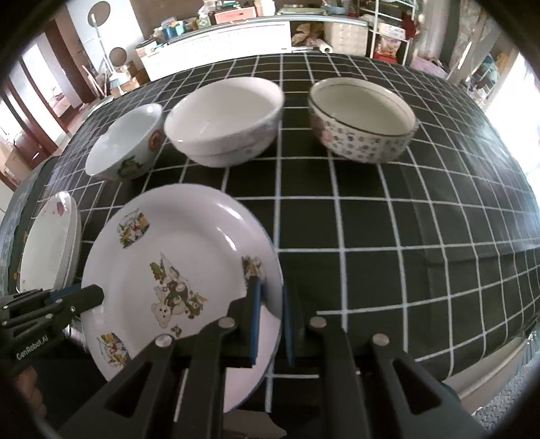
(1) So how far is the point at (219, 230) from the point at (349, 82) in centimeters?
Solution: 20.5 cm
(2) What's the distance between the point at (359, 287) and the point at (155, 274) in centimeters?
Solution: 16.6 cm
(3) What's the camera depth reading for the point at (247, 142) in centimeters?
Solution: 15.1 cm
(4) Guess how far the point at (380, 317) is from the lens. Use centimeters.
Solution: 12.9 cm
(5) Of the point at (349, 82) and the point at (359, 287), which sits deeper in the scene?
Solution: the point at (349, 82)
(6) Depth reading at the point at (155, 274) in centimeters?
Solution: 15.2 cm
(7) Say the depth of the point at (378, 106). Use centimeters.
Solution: 16.1 cm
